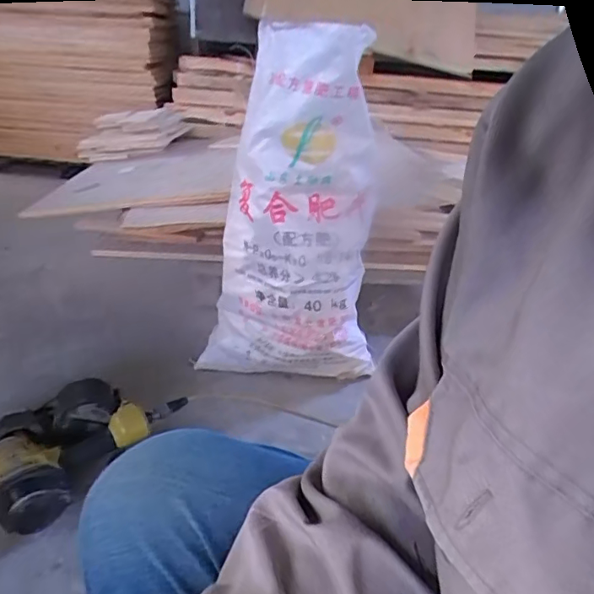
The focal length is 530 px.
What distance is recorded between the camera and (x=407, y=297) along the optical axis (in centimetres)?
187.2

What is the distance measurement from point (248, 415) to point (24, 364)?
2.051 ft

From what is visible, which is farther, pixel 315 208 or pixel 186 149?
pixel 186 149

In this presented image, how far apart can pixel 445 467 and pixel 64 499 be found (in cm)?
88.7

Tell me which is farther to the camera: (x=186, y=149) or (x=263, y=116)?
(x=186, y=149)

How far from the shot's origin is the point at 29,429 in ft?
3.496

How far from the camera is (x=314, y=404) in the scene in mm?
1303

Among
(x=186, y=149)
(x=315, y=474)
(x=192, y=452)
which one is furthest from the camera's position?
(x=186, y=149)

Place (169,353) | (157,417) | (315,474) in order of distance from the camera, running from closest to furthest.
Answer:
(315,474) → (157,417) → (169,353)

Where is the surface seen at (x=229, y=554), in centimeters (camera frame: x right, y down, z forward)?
(-4.5, 17.4, 36.1)

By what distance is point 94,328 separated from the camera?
1617 mm

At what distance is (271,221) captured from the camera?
4.021ft

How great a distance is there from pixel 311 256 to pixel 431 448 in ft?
3.298

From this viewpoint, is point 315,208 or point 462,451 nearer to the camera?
point 462,451

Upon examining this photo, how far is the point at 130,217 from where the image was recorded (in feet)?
4.939

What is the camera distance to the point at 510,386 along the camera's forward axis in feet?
0.717

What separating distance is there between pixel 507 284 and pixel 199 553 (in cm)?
27.8

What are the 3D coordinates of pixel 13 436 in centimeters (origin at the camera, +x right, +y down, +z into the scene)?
(-53.0, 26.1, 99.9)

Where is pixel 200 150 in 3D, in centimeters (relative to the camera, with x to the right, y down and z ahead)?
(-43.0, -65.2, 237.7)

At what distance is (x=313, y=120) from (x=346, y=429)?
2.926ft

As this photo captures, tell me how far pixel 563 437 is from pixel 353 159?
1069 millimetres

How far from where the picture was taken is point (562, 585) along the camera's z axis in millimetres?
200

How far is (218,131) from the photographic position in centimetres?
261.9
